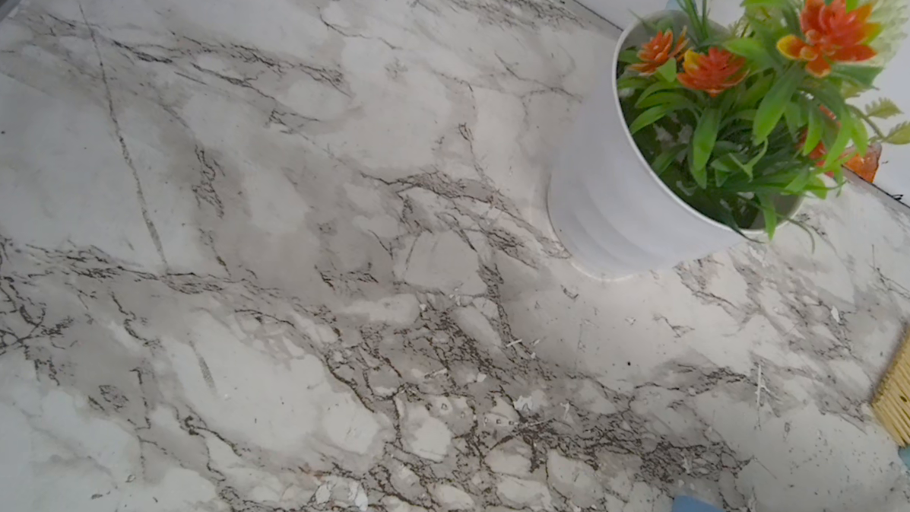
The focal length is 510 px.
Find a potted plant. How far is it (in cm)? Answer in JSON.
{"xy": [725, 122], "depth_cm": 22.9}
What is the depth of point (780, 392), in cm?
38.2
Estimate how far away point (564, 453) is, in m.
0.311
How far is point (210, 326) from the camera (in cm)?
26.7
